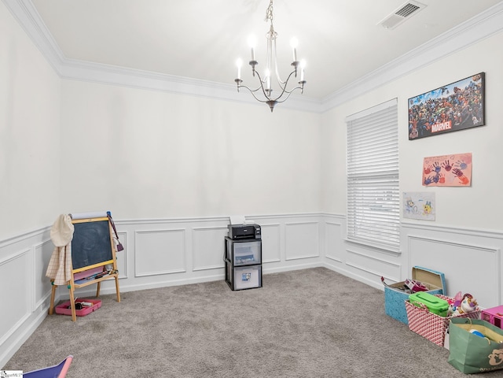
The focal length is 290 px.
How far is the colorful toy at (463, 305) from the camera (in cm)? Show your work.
Edges: (448, 308), (478, 308)
Real span ~ 23.8 cm
Span in the image = 478 - 448 = 30 px
Distance = focal length * real span / span in the image = 290 * 23.8 / 30 = 230.1 cm
